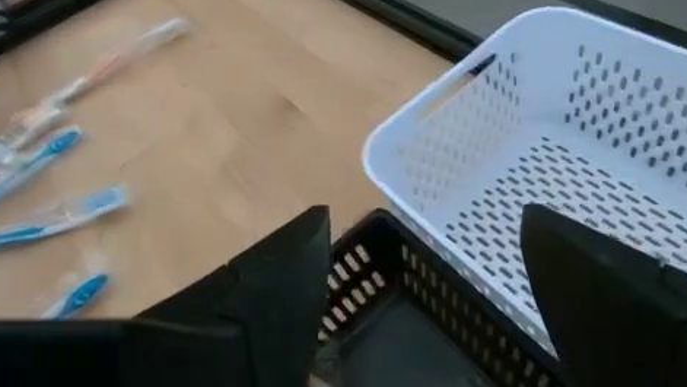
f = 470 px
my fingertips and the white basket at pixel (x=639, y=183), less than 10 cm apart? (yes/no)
no
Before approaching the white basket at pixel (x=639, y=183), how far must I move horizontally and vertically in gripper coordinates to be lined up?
right by 13.8 cm and down by 6.0 cm
